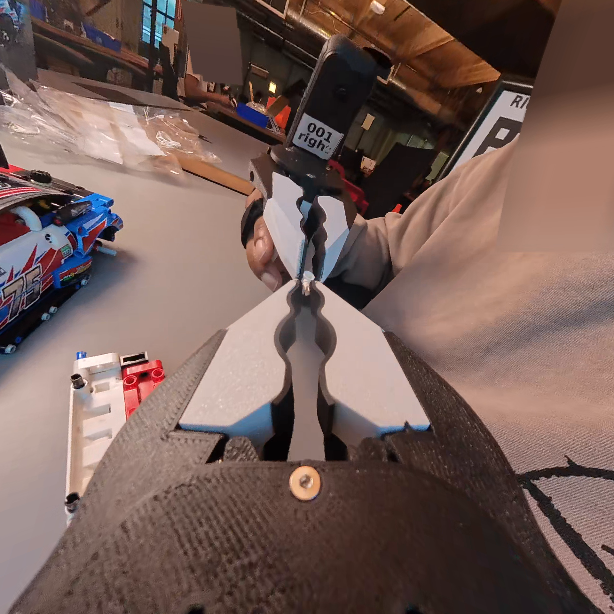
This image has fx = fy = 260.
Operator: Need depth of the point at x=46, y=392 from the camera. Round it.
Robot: Around 6 inches
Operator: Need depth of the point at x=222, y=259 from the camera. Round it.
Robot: Around 14 inches
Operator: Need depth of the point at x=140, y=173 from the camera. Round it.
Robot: Around 19 inches
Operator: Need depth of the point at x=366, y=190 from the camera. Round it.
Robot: Around 54 inches
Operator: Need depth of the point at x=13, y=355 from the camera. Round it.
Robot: Around 6 inches
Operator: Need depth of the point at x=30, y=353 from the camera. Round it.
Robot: Around 7 inches
